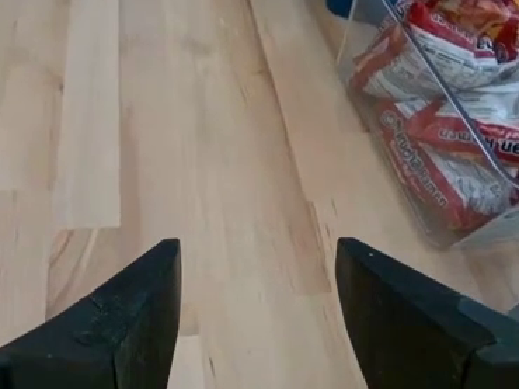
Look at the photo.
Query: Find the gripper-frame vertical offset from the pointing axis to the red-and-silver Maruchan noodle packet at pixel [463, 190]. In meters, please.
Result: The gripper's vertical error to the red-and-silver Maruchan noodle packet at pixel [463, 190], expressed in its own frame, is 0.065 meters down.
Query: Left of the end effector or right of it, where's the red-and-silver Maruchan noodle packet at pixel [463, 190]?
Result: Right!
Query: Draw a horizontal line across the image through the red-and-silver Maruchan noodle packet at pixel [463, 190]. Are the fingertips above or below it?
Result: In the image, the fingertips are below the red-and-silver Maruchan noodle packet at pixel [463, 190].
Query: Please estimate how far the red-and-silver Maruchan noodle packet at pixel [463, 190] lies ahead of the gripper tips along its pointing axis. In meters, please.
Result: The red-and-silver Maruchan noodle packet at pixel [463, 190]: 0.199 meters.
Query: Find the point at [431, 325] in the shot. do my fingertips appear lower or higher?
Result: The fingertips are higher in the shot.
